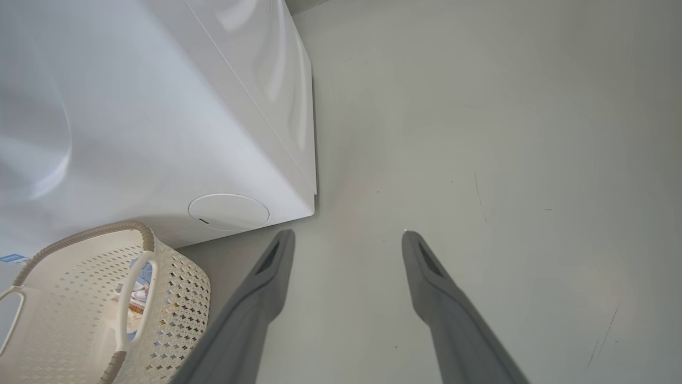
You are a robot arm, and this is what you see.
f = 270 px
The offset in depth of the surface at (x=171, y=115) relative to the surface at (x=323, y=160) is -23.0 centimetres.
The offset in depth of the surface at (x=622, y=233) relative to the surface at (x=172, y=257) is -6.9 centimetres.
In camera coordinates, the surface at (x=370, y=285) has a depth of 33.8 centimetres.
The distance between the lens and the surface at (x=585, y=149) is 32.8 centimetres.
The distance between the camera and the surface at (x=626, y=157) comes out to 30.9 centimetres.
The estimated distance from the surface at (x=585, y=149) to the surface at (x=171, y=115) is 46.0 centimetres.
